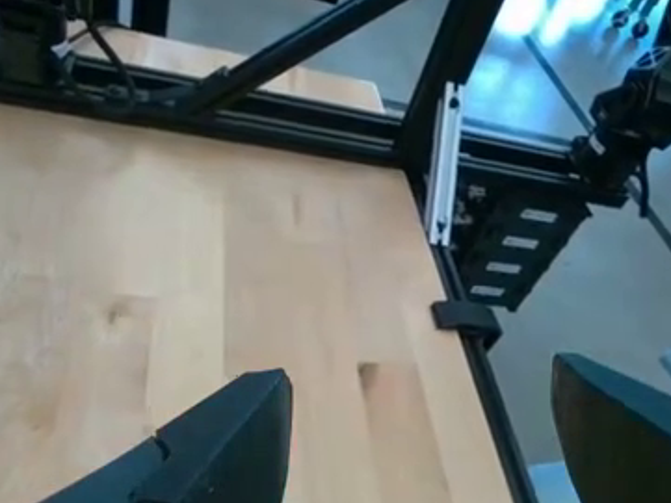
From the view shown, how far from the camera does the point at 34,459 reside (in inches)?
12.63

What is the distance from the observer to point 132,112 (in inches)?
21.73

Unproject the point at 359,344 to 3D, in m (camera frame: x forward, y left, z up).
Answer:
(0.442, -0.018, -0.069)

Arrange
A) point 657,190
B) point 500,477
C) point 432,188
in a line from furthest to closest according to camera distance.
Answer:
1. point 657,190
2. point 432,188
3. point 500,477

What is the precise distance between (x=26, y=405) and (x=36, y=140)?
0.838 ft

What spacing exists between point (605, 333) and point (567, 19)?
120.51 inches

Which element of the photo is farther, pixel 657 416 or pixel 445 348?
pixel 445 348

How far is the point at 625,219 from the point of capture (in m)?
2.42

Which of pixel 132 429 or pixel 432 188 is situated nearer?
pixel 132 429

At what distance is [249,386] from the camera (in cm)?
9.3

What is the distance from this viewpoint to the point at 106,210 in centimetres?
47.1

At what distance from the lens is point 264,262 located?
47.8 centimetres

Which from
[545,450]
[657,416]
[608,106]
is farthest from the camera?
[545,450]

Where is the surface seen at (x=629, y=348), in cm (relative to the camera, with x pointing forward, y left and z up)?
(182.5, -91.8, -30.2)

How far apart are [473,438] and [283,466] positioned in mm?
340

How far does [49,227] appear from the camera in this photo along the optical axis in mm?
444

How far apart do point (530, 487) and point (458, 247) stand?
370mm

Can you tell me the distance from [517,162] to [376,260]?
28.6 centimetres

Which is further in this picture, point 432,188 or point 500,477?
point 432,188

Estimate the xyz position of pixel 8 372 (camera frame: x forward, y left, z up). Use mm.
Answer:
(353, 189, -70)

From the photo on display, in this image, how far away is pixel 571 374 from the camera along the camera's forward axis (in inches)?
3.75

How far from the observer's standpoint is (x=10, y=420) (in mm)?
333

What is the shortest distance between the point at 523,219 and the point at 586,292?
1443 millimetres
